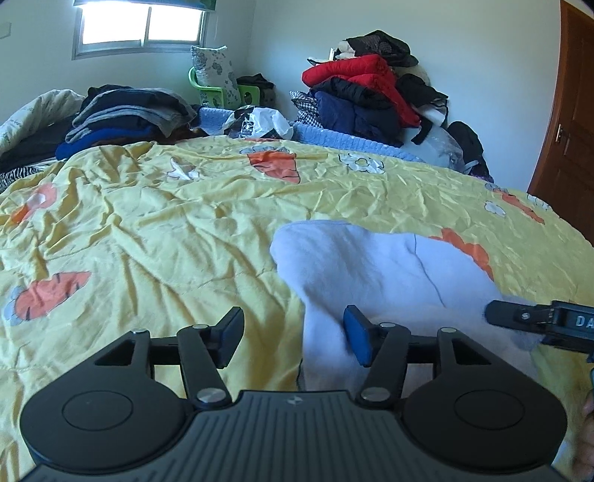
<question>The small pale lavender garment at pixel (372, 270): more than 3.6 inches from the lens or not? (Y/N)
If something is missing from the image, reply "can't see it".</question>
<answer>Y</answer>
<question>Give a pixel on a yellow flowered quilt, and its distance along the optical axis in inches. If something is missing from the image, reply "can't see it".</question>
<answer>(185, 229), 10 inches</answer>
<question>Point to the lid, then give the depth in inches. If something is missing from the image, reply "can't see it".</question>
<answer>can't see it</answer>
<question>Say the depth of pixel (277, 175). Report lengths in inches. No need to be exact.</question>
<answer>16 inches</answer>
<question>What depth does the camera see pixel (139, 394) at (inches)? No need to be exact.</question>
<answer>2 inches</answer>
